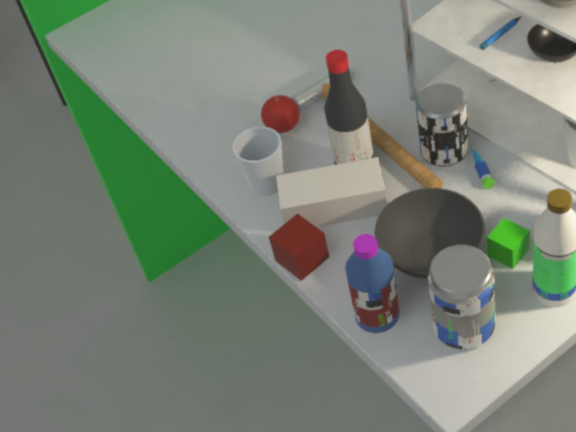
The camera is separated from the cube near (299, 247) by five feet.
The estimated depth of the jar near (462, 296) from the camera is four feet.
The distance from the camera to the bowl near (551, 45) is five feet.
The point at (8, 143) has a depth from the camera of nine feet.
